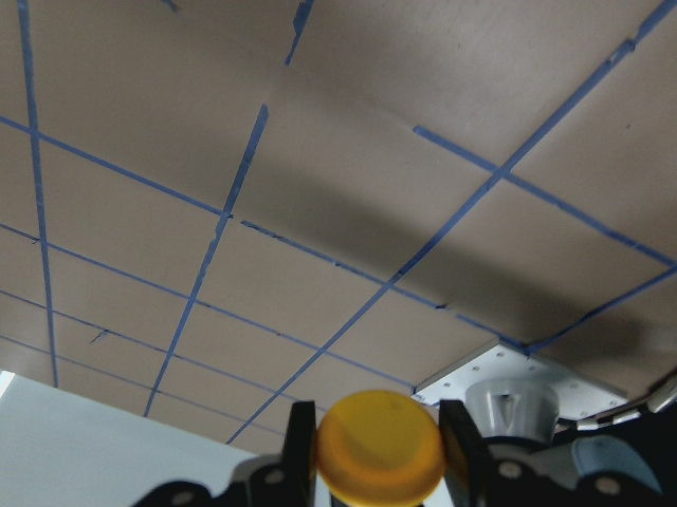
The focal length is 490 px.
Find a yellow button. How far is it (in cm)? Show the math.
Position in the image: (379, 443)
Opposite edges: (316, 448), (441, 448)
Size in pixels = 441 - 316 = 125 px
Physical size: about 3.5 cm
Depth = focal length * physical size / size in pixels = 490 * 3.5 / 125 = 13.7 cm
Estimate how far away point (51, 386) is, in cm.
127.3
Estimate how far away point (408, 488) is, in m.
0.124
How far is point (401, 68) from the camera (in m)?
0.427
